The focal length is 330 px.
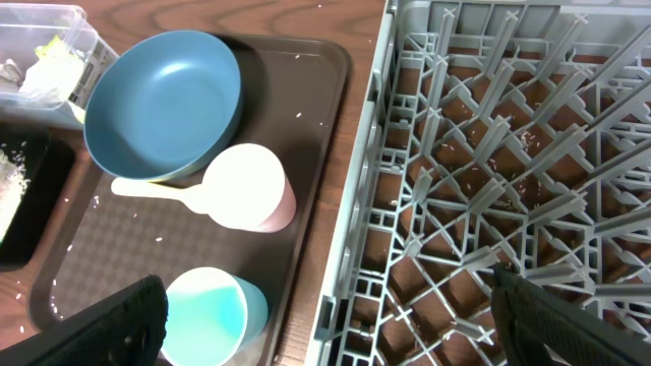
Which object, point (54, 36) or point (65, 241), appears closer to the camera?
point (65, 241)

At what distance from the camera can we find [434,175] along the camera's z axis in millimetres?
334

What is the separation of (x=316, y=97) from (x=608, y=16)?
30.0 centimetres

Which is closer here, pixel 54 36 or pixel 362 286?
pixel 362 286

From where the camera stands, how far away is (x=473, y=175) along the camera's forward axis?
328 millimetres

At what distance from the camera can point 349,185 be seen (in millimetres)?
254

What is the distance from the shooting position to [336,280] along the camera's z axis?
237 millimetres

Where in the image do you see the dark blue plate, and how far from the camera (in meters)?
(163, 102), 0.440 meters

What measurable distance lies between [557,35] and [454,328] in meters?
0.316

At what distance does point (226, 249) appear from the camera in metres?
0.358

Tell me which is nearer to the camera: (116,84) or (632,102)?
(632,102)

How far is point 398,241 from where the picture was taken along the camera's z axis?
0.318m

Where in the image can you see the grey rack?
(488, 183)

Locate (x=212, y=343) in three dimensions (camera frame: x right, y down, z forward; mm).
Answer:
(-102, 150, 305)

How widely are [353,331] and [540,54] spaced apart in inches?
13.96

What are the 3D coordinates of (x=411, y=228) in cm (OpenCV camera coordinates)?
(8.5, 4.5, 31.7)

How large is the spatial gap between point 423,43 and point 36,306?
543 millimetres

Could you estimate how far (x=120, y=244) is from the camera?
1.259 feet

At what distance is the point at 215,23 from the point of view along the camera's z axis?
476 mm
